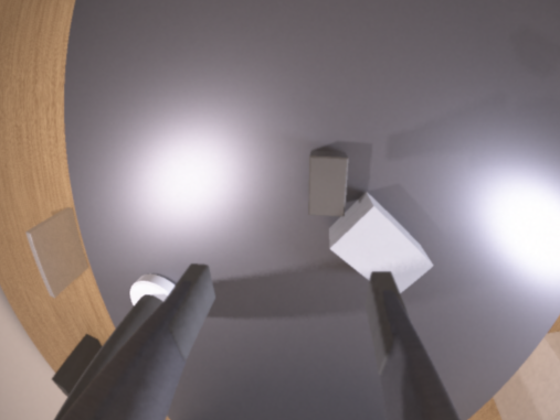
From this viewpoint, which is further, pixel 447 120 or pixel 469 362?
pixel 469 362

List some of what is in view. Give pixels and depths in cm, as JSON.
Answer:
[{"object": "block", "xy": [327, 183], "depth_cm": 20.6}]

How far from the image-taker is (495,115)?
18.5 cm

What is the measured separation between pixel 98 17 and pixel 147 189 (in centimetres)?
23.5

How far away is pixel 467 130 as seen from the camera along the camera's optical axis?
7.80 inches

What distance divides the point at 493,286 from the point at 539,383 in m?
2.334

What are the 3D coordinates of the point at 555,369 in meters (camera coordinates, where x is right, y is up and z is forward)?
(2.093, -1.201, 0.885)

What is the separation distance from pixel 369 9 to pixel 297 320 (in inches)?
13.87

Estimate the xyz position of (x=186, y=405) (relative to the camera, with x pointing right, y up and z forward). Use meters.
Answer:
(-0.239, -0.459, 0.474)

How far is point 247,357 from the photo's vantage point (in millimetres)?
354

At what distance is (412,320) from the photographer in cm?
28.5

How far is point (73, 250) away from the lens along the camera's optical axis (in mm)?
1367

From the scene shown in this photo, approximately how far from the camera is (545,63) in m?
0.145

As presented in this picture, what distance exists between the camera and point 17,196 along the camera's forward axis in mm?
1451

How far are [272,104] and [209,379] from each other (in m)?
0.462

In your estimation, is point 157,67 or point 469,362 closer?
point 157,67

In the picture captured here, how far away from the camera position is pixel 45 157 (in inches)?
49.40
